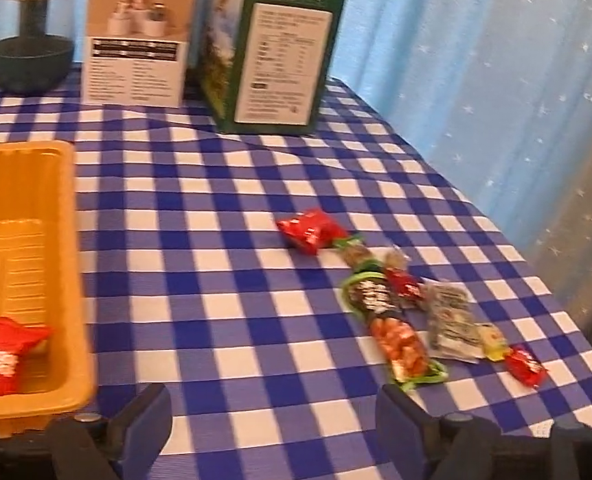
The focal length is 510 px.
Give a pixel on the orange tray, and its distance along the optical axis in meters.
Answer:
[70,220], 0.335 meters

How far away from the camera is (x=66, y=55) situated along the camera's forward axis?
24.66 inches

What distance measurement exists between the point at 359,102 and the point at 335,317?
513 millimetres

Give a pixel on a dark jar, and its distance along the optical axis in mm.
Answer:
[32,35], 597 mm

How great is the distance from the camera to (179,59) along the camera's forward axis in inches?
24.60

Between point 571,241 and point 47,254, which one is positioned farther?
point 571,241

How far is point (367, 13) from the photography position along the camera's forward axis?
85.3 cm

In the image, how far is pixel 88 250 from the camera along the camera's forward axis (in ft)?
1.34

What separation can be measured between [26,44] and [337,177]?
458 mm

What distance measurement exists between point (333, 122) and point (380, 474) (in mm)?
534

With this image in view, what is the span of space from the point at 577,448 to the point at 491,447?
0.056 feet

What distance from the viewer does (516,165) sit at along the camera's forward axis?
1070 millimetres

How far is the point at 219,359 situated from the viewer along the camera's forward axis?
352 millimetres

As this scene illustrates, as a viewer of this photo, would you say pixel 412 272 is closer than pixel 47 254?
No

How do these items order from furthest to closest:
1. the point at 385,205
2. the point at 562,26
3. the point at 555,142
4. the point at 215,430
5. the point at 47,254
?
the point at 555,142
the point at 562,26
the point at 385,205
the point at 47,254
the point at 215,430

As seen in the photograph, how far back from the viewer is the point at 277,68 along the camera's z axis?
23.38 inches

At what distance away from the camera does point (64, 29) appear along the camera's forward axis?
0.62 meters

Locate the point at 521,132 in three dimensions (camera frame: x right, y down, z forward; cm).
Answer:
(48.0, -23.5, 100.7)

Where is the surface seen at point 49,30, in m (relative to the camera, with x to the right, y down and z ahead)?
(-0.335, -0.295, 0.610)
